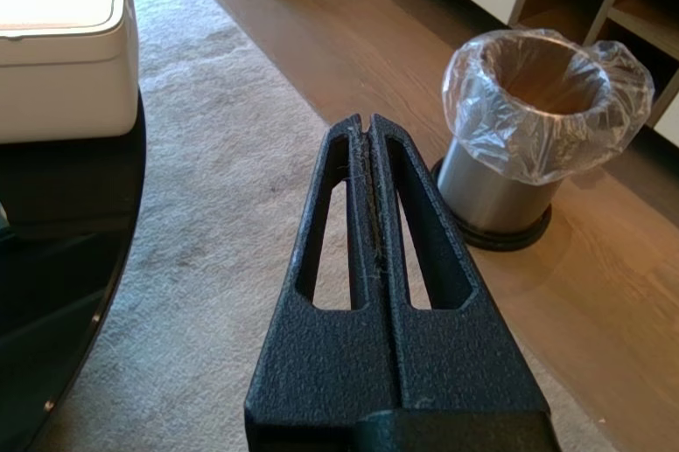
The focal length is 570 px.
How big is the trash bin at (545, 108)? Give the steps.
True size ~ 36.0 cm
Edge pixels: (531, 243), (554, 32)
Apparent size = sqrt((554 - 531)**2 + (243 - 32)**2) = 212 px
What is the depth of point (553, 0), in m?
1.266
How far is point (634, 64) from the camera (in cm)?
85.2
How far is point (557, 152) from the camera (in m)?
0.771
